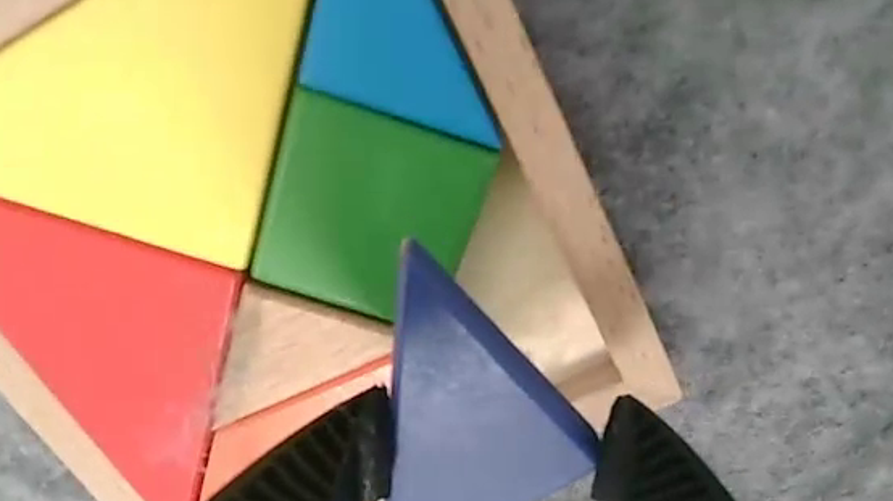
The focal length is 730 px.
Prompt: If a flashlight at the green square @ column 365, row 179 were aimed straight at the red triangle @ column 116, row 321, which way across the photo would its beam point, right or left?
A) right B) left
Response: B) left

Prompt: Turn this picture upside down. Is the green square @ column 365, row 179 then on the left or right of the red triangle @ column 116, row 321?
A) right B) left
Response: B) left

Prompt: If you crop this photo from the bottom edge upward, is the light blue triangle @ column 382, row 50 the last of the two to be cut away, compared with the red triangle @ column 116, row 321?
A) no B) yes
Response: B) yes

